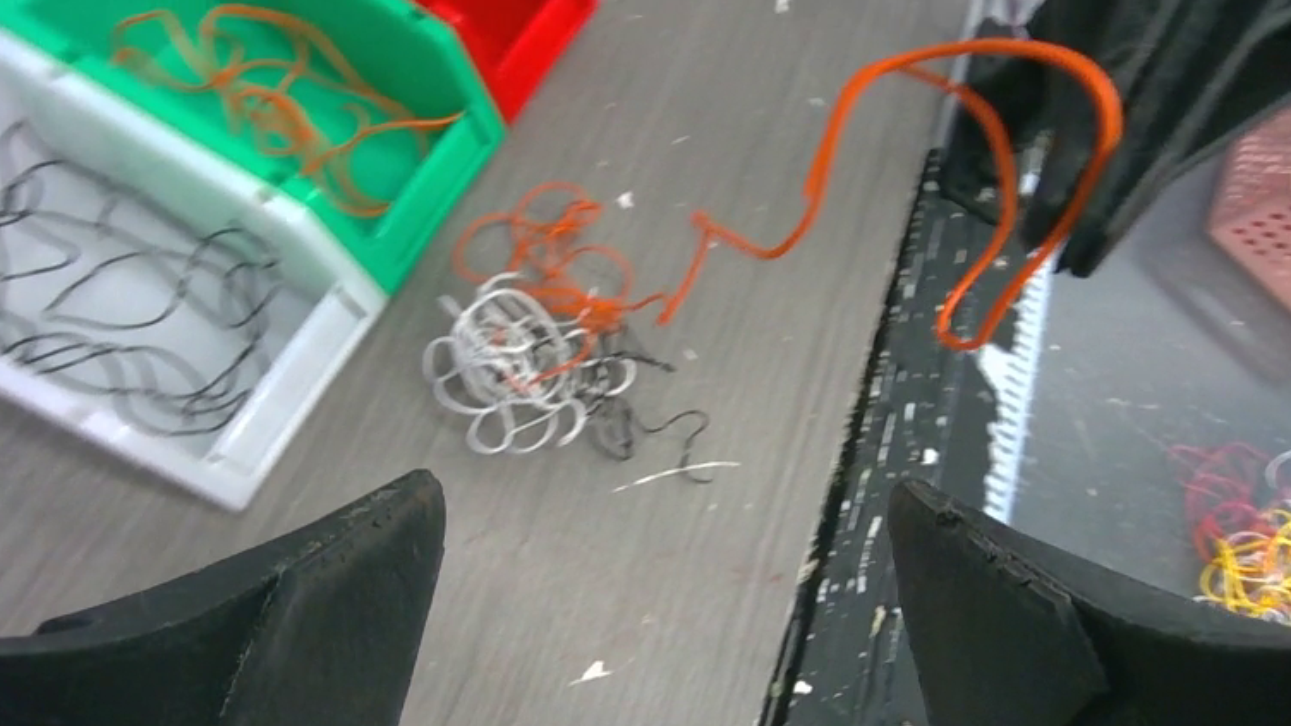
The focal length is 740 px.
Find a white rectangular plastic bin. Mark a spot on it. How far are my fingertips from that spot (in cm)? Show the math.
Where the fingertips would meet: pixel (663, 492), depth ≈ 14.9 cm
White rectangular plastic bin: pixel (133, 290), depth ≈ 35.1 cm
Ahead = object depth − fingertip depth = 35.1 − 14.9 = 20.2 cm
Right of the fingertips ≈ -25.7 cm
Down from the fingertips ≈ -7.1 cm
Total distance = √(ahead² + right² + down²) = √(20.2² + (-25.7)² + (-7.1)²) = 33.5 cm
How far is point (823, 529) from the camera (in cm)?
46.3
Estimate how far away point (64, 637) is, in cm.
6.8
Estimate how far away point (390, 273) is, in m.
0.37
